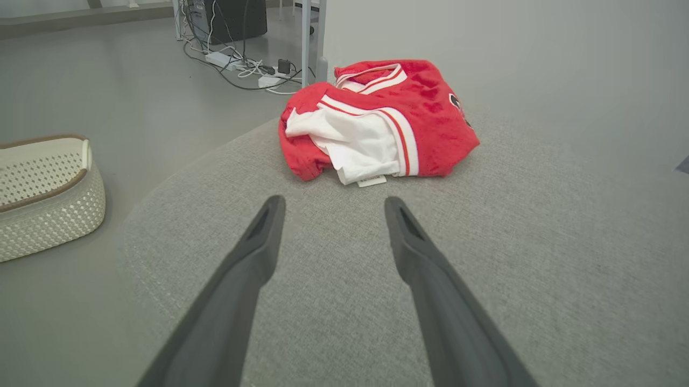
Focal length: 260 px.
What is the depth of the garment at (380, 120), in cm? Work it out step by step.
Physical size ~ 17.8 cm
Opposite edges: (278, 129), (463, 113)
Apparent size = sqrt((463 - 278)**2 + (129 - 113)**2) = 186 px
Depth = focal length * physical size / apparent size = 260 * 17.8 / 186 = 24.9 cm
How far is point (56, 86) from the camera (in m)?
1.241
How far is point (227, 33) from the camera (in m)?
1.670
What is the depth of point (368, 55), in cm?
82.8
